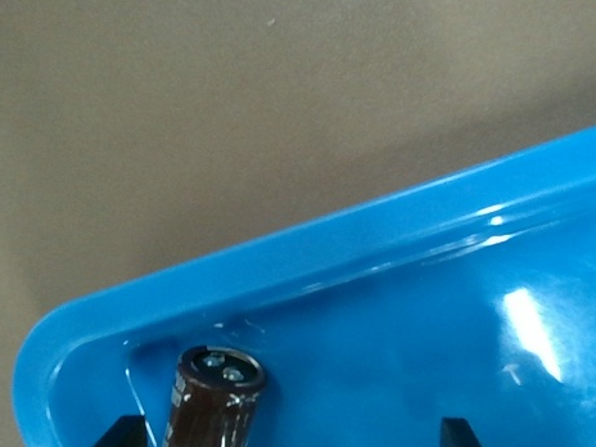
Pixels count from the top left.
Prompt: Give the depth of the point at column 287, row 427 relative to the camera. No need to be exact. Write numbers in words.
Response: One hundred seventy-three millimetres.

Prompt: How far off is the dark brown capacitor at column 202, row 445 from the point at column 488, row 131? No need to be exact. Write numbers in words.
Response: One hundred thirty-one millimetres.

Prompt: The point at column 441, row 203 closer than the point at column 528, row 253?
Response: Yes.

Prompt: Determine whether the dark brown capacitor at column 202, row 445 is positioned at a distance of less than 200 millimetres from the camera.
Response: Yes.

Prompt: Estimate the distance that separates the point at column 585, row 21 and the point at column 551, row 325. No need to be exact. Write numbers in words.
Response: Ninety-two millimetres.

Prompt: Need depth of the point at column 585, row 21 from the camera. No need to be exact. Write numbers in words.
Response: One hundred forty-five millimetres.

